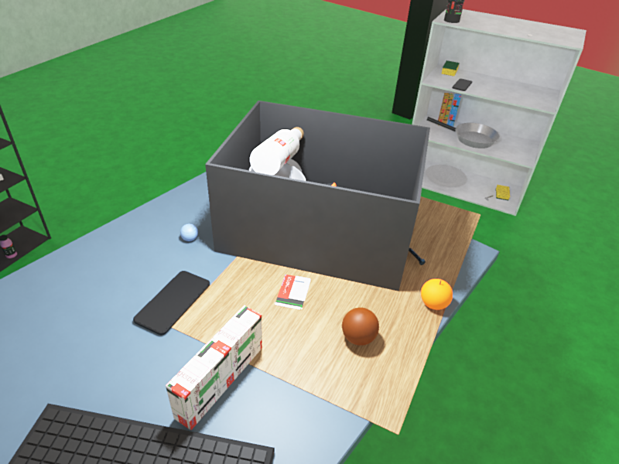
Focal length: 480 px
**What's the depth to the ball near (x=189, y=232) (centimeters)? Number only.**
104

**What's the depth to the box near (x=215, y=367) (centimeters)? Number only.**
72

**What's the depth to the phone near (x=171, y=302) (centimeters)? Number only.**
91

